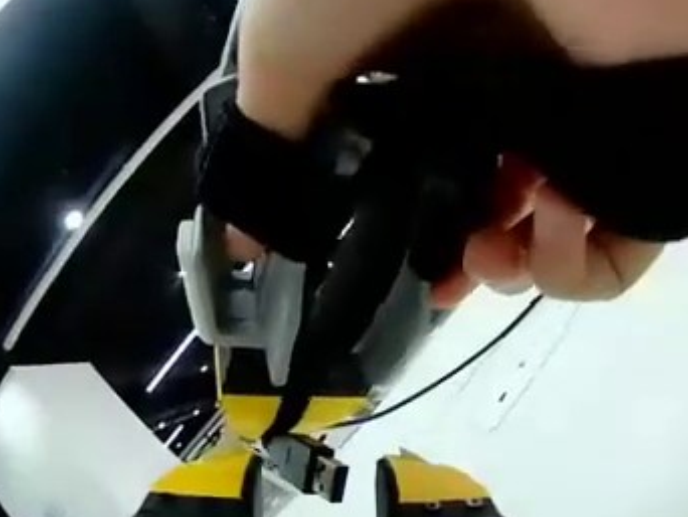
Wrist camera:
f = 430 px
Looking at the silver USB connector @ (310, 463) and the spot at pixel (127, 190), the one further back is the spot at pixel (127, 190).
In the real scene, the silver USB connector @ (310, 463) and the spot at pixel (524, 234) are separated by 0.09 m, point to point.
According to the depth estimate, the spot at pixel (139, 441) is 2.77 m from the camera.
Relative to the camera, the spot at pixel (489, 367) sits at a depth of 0.44 m.
